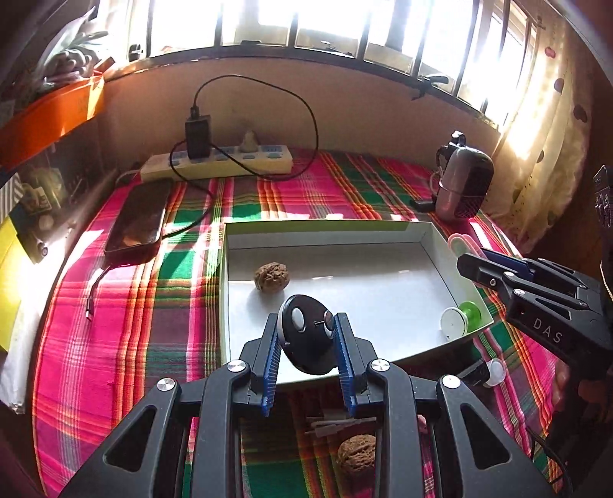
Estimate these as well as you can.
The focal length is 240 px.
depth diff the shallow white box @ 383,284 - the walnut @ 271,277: 4 cm
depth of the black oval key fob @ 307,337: 10 cm
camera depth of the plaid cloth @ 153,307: 18 cm
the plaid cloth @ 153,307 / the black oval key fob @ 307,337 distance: 15 cm
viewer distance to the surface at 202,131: 30 cm
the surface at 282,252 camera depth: 24 cm
